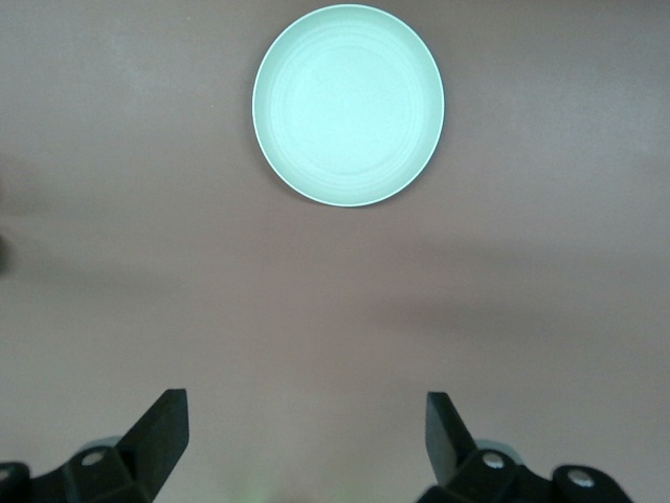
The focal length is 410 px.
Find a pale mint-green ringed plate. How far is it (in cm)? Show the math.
Pixel: (348, 107)
Endpoints: (252, 105), (444, 105)
Size in pixels = 444 − 252 = 192 px
Physical size ≈ 22.5 cm
Depth = focal length × physical size / size in pixels = 410 × 22.5 / 192 = 48.0 cm
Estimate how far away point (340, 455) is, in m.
0.627
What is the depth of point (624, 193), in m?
0.525
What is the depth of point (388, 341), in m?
0.576
